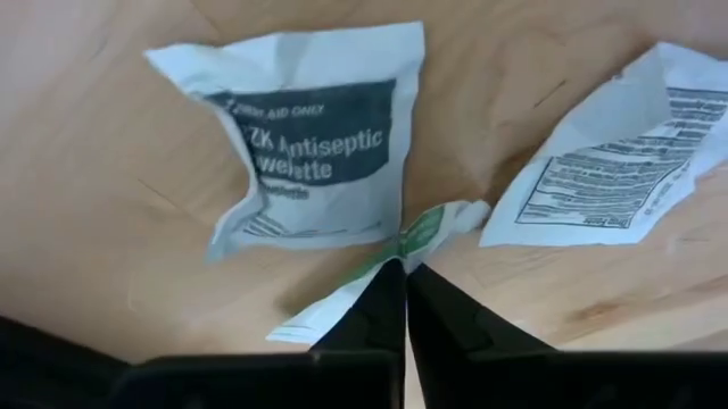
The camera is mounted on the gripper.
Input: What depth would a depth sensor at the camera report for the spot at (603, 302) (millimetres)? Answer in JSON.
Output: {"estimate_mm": 123}
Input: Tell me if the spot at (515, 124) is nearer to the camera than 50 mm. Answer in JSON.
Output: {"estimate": false}
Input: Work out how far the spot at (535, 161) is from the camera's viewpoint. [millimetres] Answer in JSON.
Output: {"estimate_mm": 80}
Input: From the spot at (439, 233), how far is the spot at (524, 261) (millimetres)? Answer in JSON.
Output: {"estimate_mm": 30}
